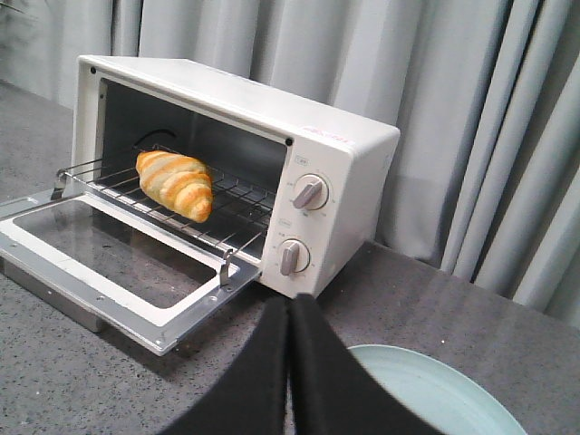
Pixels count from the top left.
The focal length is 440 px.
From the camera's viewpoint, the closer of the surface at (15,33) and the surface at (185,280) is the surface at (185,280).
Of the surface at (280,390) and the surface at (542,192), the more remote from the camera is the surface at (542,192).
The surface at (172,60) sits 67.7 cm from the camera.
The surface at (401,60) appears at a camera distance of 66.8 cm.
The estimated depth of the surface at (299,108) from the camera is 55.3 cm.
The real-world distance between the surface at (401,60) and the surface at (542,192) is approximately 27.6 cm.
